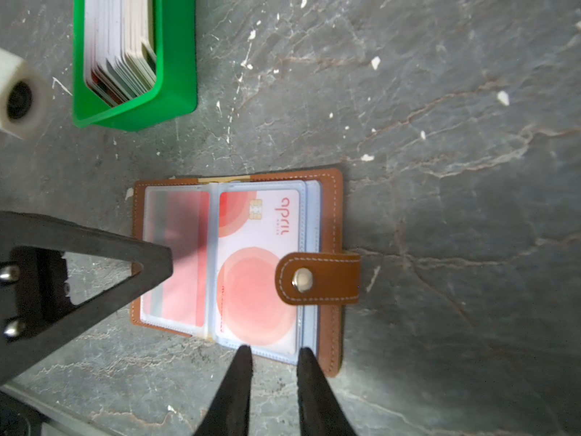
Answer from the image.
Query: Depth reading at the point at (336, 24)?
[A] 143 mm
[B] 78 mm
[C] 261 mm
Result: [A] 143 mm
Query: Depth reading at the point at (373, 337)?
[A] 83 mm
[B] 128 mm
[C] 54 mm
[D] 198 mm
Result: [B] 128 mm
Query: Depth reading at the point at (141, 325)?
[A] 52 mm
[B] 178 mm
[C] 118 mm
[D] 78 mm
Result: [B] 178 mm
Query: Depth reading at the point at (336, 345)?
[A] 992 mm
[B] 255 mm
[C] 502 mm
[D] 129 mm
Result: [D] 129 mm
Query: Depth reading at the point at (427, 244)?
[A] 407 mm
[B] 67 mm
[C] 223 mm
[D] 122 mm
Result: [D] 122 mm
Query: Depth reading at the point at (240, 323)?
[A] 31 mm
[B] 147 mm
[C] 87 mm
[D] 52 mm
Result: [B] 147 mm
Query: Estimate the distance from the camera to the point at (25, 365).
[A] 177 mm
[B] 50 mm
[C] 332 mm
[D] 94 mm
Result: [D] 94 mm
